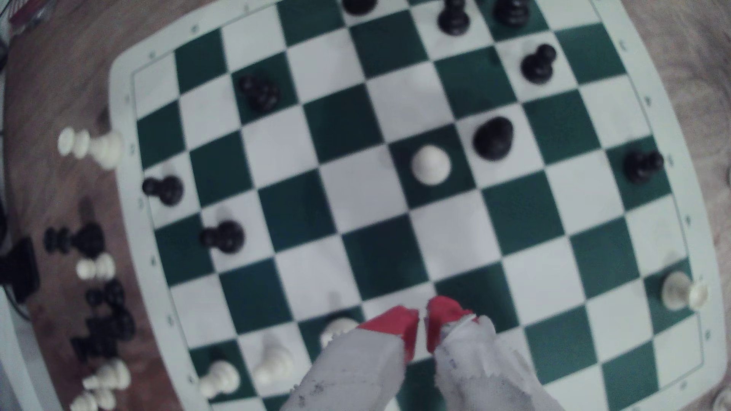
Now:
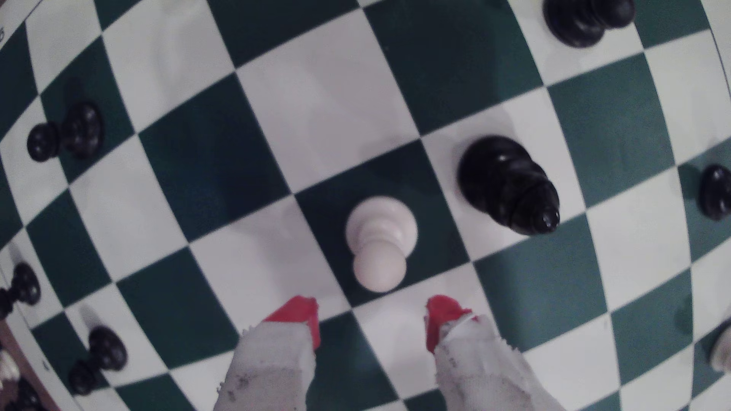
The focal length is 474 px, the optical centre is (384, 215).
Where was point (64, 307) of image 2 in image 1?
[202, 211]
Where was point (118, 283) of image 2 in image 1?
[260, 192]
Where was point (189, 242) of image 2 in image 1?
[321, 167]
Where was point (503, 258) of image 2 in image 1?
[498, 191]
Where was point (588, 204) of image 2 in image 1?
[546, 164]
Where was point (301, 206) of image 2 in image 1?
[391, 152]
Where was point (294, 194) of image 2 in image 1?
[387, 144]
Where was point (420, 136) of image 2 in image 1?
[455, 121]
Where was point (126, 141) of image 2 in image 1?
[294, 106]
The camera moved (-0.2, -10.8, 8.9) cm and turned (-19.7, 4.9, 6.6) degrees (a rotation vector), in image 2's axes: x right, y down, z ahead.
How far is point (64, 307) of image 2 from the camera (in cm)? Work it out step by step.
Same point in image 1: (202, 211)
Lens distortion: too large to triangulate
Depth ≈ 13.8 cm
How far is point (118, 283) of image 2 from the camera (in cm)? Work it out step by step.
Same point in image 1: (260, 192)
Lens distortion: too large to triangulate
Depth ≈ 13.4 cm
